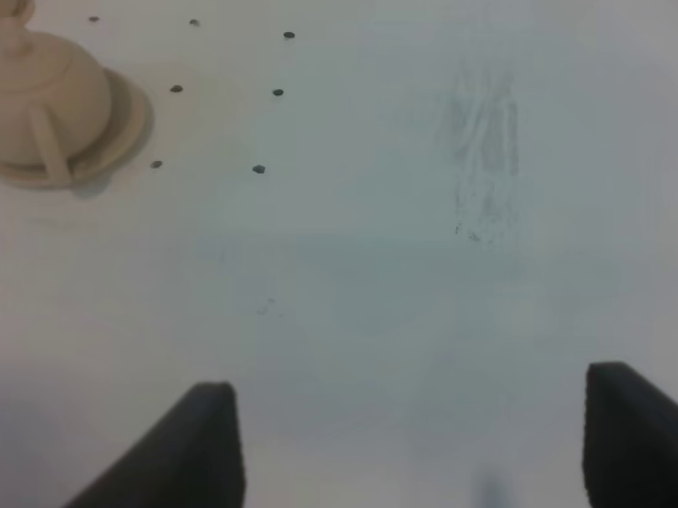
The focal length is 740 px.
How much more forward travel do the fingers need to be level with the handle at (41, 122), in centimetres? Just the number. 32.4
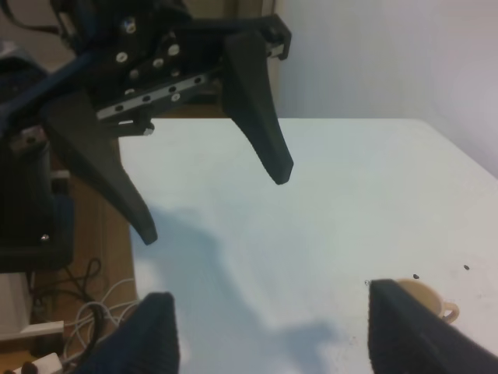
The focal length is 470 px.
How much more forward travel do the fingers need to be level with the handle at (452, 307), in centimetres? Just the number. 29.0
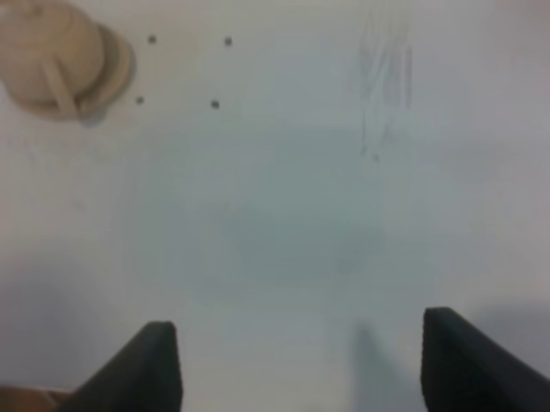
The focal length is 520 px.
How much more forward travel do the fingers need to be level with the handle at (58, 86), in centimetres? Just the number. 31.7
